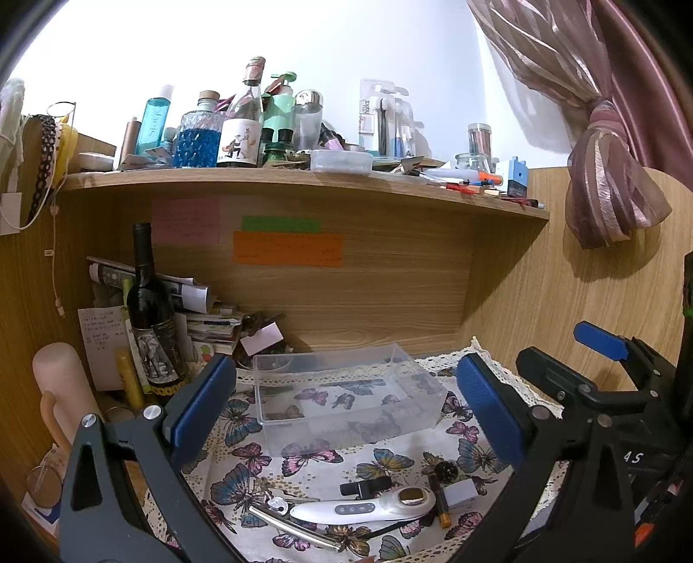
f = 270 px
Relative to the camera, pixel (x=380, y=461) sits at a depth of 28.8 centimetres.
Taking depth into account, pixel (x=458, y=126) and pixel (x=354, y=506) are 73.1 centimetres apart.
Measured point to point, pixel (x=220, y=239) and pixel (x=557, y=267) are 59.9 centimetres apart.
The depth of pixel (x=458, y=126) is 52.1 centimetres.
